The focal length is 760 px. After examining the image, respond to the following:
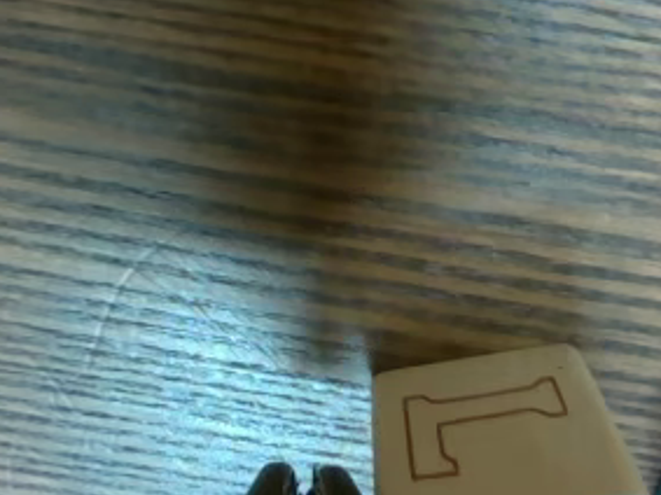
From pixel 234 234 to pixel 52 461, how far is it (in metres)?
0.050

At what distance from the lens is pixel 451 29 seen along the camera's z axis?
90 millimetres

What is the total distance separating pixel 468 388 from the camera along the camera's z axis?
10.2 centimetres

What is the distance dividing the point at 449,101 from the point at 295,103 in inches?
0.75

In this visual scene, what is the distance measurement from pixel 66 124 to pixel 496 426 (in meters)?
0.066

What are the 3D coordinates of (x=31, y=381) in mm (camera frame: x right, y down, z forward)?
(-45, 20, 112)

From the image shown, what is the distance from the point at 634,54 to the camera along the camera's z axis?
0.091 meters

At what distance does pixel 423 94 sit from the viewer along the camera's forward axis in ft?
0.305

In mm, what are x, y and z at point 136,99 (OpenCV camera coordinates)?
(-24, -19, 94)

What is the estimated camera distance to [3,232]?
0.102 metres

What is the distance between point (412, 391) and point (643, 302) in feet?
0.110

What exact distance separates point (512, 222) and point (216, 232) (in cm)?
3.9

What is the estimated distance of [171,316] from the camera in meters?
0.107

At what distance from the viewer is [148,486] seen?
120mm

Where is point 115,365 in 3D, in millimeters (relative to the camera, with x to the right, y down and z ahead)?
(-32, 17, 111)

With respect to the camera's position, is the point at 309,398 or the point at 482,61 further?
the point at 309,398

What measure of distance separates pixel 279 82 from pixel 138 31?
0.018m

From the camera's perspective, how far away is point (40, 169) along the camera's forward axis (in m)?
0.098

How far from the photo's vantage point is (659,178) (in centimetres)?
9.7
